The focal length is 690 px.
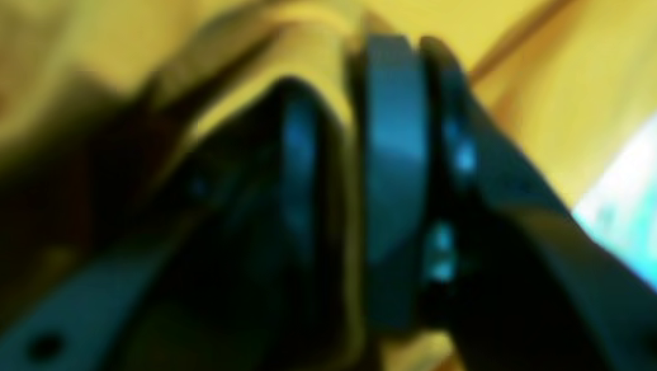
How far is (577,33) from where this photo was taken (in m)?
0.176

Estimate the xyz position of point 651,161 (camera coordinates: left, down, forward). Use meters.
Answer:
(-0.097, -0.007, 0.200)

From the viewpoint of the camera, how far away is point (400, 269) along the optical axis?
99mm

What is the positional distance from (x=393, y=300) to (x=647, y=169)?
13.3cm

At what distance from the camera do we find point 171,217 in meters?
0.086

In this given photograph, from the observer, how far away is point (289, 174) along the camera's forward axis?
0.093 meters

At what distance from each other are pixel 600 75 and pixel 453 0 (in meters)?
0.052

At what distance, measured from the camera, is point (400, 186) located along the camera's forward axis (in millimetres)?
95

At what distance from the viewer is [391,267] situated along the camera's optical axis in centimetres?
9.9

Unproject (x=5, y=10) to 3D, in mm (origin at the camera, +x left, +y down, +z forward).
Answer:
(51, -28, 110)

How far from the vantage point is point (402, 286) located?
0.100 meters

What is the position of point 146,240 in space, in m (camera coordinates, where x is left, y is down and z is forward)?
(0.021, 0.006, 0.081)

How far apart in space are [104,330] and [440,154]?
0.049m

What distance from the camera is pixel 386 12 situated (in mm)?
154

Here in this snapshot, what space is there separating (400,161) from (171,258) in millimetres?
34

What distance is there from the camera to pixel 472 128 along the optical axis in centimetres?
9.5

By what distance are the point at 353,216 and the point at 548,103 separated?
101 millimetres
